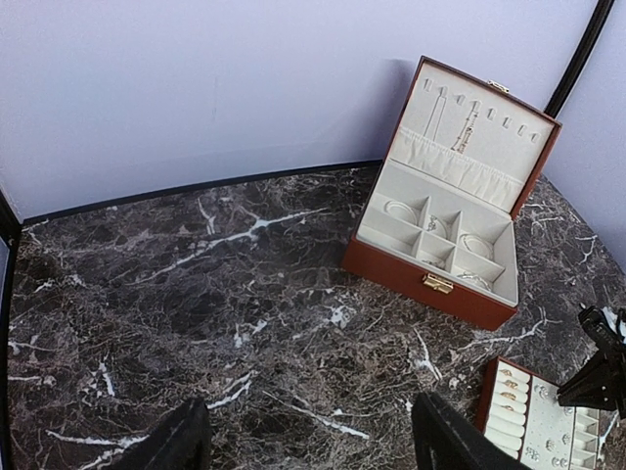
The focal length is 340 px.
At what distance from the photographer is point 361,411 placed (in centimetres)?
30.7

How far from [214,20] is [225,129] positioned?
160 mm

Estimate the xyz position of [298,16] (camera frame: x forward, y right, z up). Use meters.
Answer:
(0.356, -0.007, 0.273)

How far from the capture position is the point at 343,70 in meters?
0.442

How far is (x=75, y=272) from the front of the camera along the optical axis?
349mm

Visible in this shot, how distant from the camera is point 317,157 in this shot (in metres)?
0.557

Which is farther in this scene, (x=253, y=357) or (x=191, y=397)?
(x=253, y=357)

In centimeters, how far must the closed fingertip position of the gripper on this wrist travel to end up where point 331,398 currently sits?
24.8

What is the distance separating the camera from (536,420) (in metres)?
0.289

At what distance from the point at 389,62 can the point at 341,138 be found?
15.2 cm

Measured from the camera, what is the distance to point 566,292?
46.1cm

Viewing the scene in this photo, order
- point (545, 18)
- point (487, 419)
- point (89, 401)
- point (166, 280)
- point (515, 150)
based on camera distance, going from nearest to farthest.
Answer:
point (89, 401) → point (487, 419) → point (166, 280) → point (515, 150) → point (545, 18)

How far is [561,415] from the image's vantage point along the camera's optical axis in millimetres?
293

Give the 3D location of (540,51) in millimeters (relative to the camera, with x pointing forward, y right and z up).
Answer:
(531, 516, 405)

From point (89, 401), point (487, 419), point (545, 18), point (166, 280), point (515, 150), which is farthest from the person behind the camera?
point (545, 18)

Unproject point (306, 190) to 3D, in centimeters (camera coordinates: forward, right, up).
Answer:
(50.7, 0.3, 7.0)

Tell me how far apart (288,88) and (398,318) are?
336mm

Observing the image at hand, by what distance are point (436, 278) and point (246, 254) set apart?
0.755 feet

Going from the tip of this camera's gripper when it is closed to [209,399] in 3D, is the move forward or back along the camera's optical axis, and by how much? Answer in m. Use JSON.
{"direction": "forward", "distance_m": 0.200}

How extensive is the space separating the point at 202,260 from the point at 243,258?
0.050 metres

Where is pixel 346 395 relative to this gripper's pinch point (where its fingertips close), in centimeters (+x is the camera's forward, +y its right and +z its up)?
(22.5, 4.1, -10.9)

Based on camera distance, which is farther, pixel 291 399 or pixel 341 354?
pixel 341 354

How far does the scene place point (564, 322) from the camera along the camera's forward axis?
41.6 centimetres

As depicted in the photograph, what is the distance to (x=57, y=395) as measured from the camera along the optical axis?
0.254 meters

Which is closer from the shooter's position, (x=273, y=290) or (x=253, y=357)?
(x=253, y=357)

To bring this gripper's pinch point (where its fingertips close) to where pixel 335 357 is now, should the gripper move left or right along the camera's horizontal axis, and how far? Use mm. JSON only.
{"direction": "right", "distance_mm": 31}

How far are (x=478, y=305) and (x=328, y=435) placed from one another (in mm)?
234
